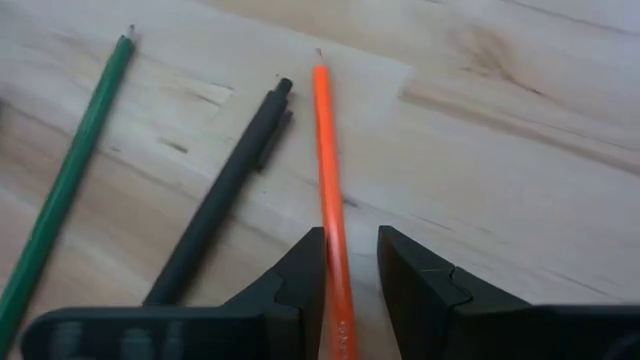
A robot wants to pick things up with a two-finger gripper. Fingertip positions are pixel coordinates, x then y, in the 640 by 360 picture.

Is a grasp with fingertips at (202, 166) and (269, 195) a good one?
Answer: Yes

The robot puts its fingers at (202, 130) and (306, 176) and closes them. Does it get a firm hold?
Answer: Yes

